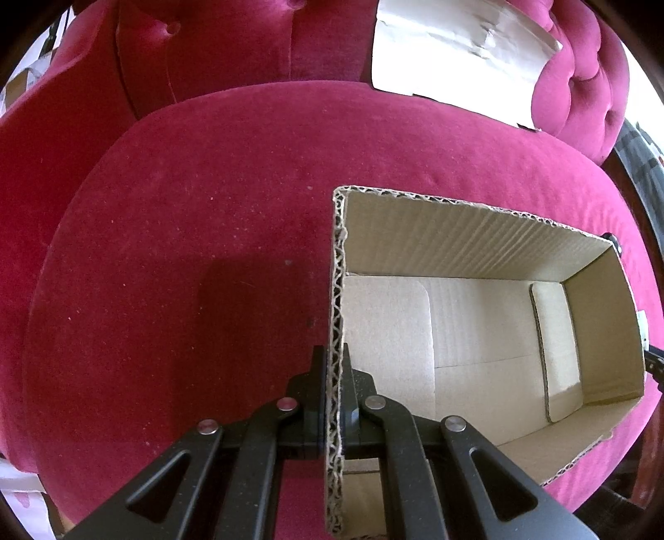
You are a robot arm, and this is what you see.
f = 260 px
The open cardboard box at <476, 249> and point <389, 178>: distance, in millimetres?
Estimated: 98 mm.
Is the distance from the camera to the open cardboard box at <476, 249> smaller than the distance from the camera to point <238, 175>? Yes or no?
yes
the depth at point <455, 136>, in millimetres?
Roughly 221 mm from the viewpoint.
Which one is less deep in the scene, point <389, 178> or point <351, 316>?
Point <351, 316> is the nearer one.
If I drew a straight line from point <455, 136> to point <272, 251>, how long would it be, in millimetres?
Somewhere around 236 mm.
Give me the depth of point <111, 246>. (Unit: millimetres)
154 mm.
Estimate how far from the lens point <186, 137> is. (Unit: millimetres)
Roughly 211 mm from the viewpoint.
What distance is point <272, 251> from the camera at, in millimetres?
Estimated at 155 mm.
